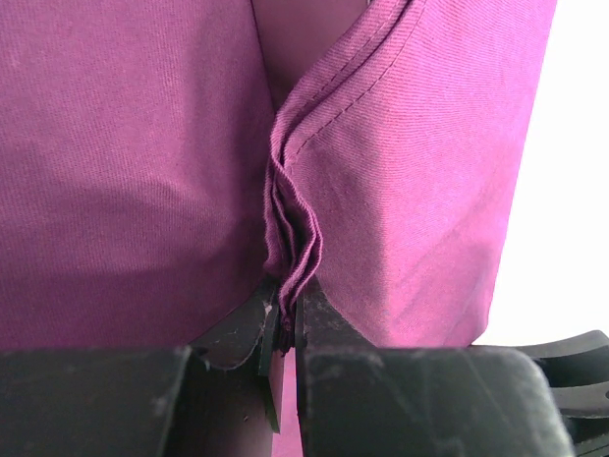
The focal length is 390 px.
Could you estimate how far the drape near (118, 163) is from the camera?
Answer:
The depth is 95 mm.
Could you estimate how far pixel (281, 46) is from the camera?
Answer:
The depth is 125 mm.
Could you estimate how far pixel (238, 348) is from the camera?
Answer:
The depth is 75 mm.
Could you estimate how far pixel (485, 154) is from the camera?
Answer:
The depth is 182 mm.
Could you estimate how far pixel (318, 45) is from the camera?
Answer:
The depth is 118 mm.
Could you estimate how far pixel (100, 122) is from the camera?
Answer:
The depth is 91 mm.
